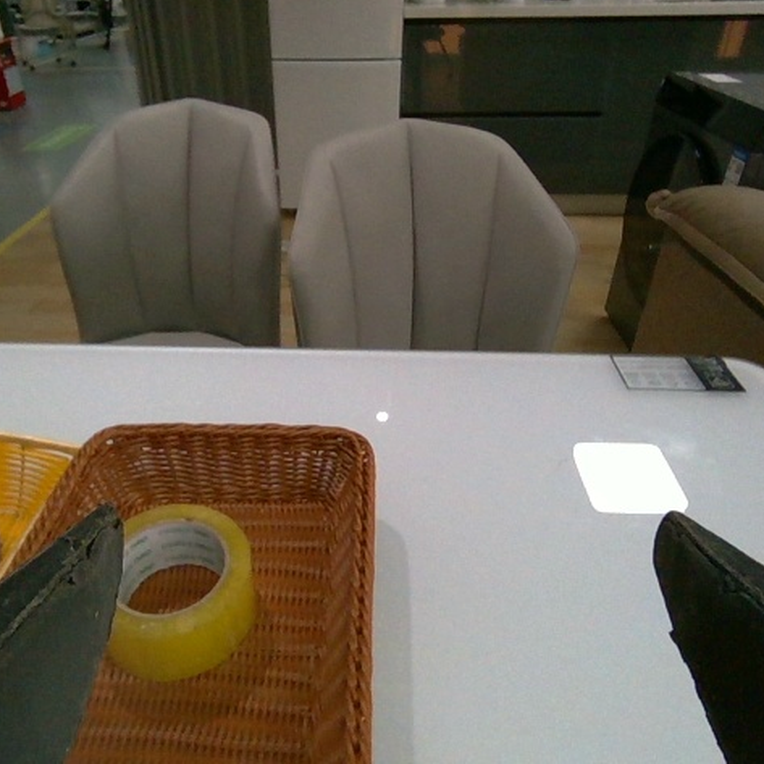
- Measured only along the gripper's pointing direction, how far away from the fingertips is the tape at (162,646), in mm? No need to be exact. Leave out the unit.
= 186
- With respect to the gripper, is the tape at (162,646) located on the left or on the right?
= left
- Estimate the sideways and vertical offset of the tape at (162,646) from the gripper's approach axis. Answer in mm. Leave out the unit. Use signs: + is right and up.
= (-117, -271)
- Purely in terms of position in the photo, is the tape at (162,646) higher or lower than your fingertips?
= lower
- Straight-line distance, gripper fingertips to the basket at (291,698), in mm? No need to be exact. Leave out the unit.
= 363
